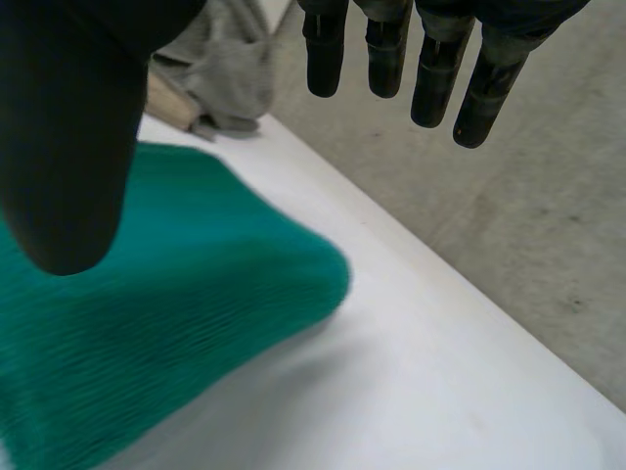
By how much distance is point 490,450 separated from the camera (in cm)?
26.4

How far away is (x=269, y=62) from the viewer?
0.541 m

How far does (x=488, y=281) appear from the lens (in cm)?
60.9

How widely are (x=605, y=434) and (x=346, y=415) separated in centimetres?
36.2

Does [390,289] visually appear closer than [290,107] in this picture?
Yes

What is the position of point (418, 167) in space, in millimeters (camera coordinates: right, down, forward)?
(191, -112, 677)

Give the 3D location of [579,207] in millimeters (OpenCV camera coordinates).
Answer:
(381, -35, 538)

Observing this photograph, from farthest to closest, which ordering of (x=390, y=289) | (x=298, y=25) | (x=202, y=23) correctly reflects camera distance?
(x=298, y=25) > (x=202, y=23) > (x=390, y=289)

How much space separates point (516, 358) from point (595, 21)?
47.3cm

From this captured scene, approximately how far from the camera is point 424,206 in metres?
0.671

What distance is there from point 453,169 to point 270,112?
44.2 centimetres

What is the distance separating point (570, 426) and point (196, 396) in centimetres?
37.8

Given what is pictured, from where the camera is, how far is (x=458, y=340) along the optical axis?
38.9 cm

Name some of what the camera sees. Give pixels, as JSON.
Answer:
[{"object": "green cloth", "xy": [148, 324]}]

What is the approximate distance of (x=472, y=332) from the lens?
432mm

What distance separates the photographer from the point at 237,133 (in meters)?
0.577

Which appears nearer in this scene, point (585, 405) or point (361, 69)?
point (585, 405)

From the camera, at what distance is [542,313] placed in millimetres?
564
